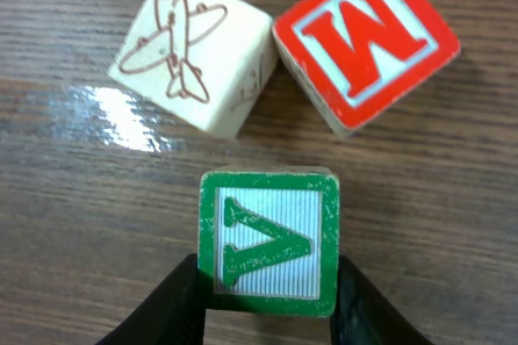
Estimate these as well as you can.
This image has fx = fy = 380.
**Question:** Which direction, as seen by the camera, would carry the red-edged block seen at (366, 38) toward the airplane block seen at (198, 56) rather than away from it: right or left?
**Answer:** left

**Question:** If a scanner swept across the photo starting from its right edge, which would it reach first, the green-edged block seen at (267, 248) or the red-edged block seen at (366, 38)?
**Answer:** the red-edged block

